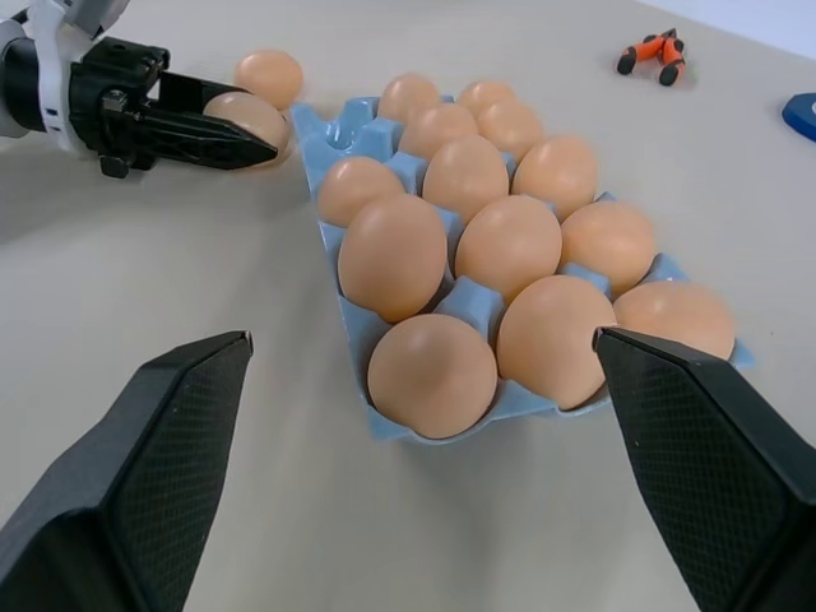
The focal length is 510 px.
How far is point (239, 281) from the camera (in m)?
0.23
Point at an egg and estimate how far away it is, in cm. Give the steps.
Pixel: (431, 369)
Edges: (378, 345), (490, 403)
Size in the image = √((490 - 378)² + (403 - 345)²) = 126 px
Physical size ≈ 4.0 cm
Depth = focal length × physical size / size in the image = 510 × 4.0 / 126 = 16.2 cm
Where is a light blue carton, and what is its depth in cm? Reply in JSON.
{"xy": [358, 133], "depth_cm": 27.7}
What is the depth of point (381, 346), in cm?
16.4
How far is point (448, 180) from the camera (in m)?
0.23
